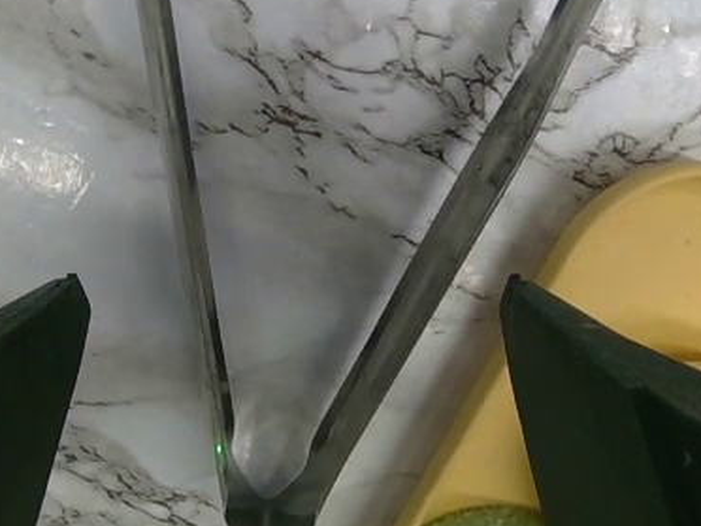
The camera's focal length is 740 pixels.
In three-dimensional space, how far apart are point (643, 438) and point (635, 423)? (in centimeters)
That's roughly 0.2 centimeters.
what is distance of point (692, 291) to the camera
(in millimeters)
191 millimeters or so.
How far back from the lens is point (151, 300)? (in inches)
Around 7.0 inches.
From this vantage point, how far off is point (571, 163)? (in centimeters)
Around 17.9 centimeters.
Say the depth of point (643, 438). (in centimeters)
8.9 centimeters or so.
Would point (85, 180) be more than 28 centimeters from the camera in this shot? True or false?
false
